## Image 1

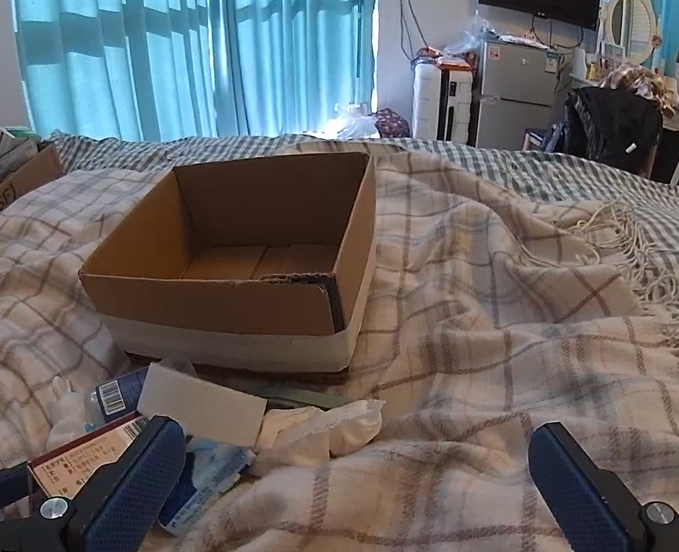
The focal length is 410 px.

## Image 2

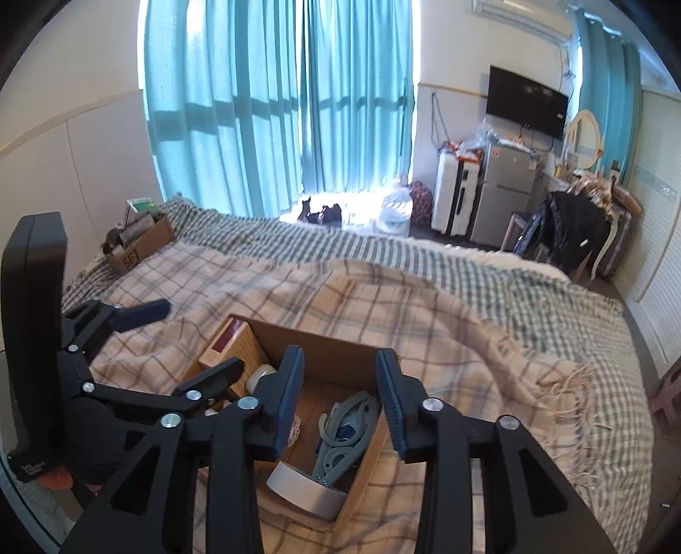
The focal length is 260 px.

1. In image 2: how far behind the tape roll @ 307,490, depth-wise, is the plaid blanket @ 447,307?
20.0 centimeters
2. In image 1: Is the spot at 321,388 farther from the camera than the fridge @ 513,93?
Nope
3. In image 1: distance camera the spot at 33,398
25.2 centimeters
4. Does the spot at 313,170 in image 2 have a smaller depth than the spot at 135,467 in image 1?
Nope
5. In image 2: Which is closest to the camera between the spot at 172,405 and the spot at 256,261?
The spot at 172,405
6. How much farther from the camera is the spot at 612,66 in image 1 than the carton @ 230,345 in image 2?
145.2 centimeters
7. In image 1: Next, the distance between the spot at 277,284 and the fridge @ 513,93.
200.5 centimeters
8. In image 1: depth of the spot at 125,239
34.3 centimeters
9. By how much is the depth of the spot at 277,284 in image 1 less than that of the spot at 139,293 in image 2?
15.7 centimeters
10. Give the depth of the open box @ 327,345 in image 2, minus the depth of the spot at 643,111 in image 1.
-78.6 centimeters
